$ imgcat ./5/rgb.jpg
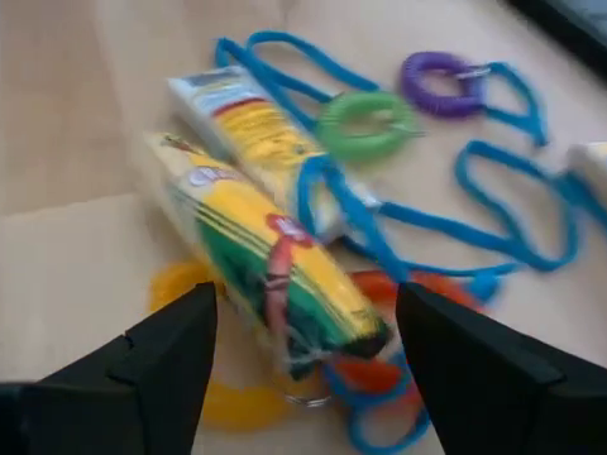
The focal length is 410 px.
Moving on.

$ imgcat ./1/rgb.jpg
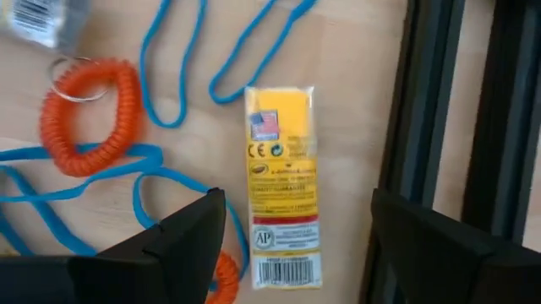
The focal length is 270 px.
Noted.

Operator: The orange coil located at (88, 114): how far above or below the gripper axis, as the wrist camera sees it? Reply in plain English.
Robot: 0.027 m up in the tool frame.
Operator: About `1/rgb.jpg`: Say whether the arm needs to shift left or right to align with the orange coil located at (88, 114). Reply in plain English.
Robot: Left.
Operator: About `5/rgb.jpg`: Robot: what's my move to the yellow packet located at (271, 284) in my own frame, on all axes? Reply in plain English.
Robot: 0.009 m to the left, 0.007 m up and 0.005 m back in the hand's frame.
